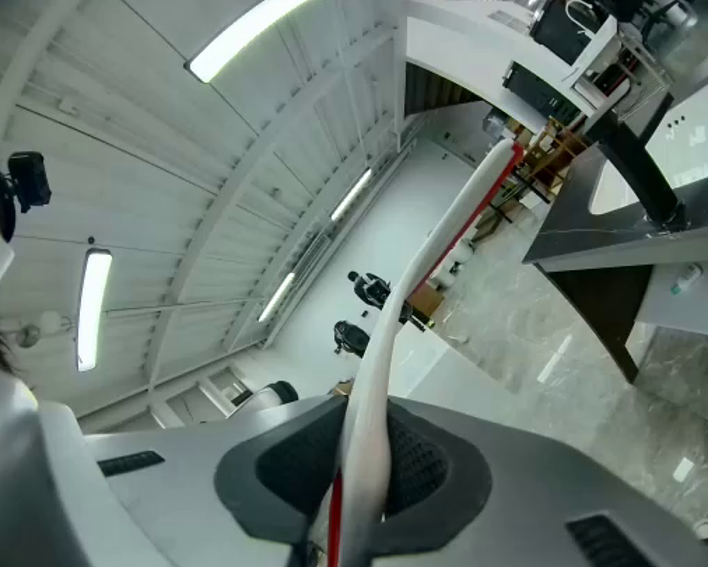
Operator: Depth to point (x=185, y=237), please. In feet, please. Use a full sentence.
Robot: From the lens, point (x=185, y=237) is about 6.2ft away.
Operator: Length of the straight line joining point (x=447, y=319) and point (x=287, y=367)? In feet, please. Use a full sentence.
Robot: The segment joining point (x=447, y=319) and point (x=287, y=367) has a length of 12.9ft.
Operator: I need to know which of point (x=323, y=216) and point (x=480, y=331) is farther from the camera. Use a full sentence.
Robot: Depth comparison of point (x=323, y=216) and point (x=480, y=331): the farther is point (x=323, y=216).
